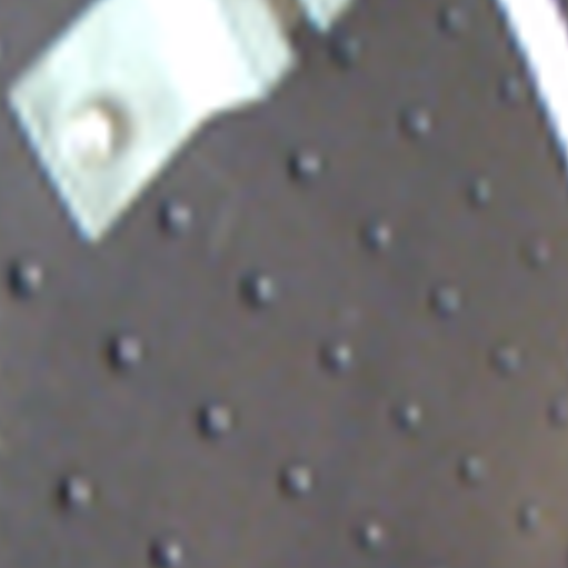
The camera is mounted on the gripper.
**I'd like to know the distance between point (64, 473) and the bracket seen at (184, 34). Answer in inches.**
2.9 inches

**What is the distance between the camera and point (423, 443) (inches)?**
10.5 inches

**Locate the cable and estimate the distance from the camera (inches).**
not in this picture

